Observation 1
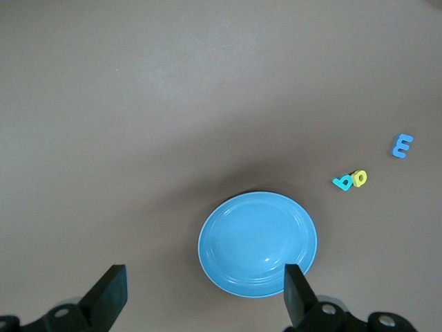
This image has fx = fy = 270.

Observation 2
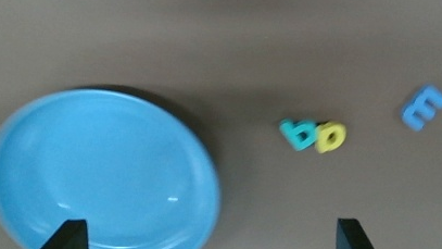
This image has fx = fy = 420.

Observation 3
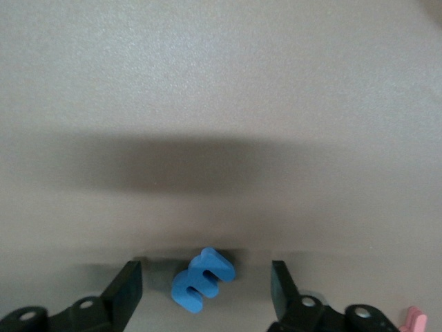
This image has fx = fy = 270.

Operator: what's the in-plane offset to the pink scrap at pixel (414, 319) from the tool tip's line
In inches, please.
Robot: The offset is 5.7 inches to the right and 1.8 inches down.
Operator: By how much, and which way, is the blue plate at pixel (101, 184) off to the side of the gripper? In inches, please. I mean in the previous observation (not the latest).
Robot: Looks like 4.6 inches to the left.
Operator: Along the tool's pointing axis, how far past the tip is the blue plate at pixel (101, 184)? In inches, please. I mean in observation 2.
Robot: Approximately 8.5 inches.
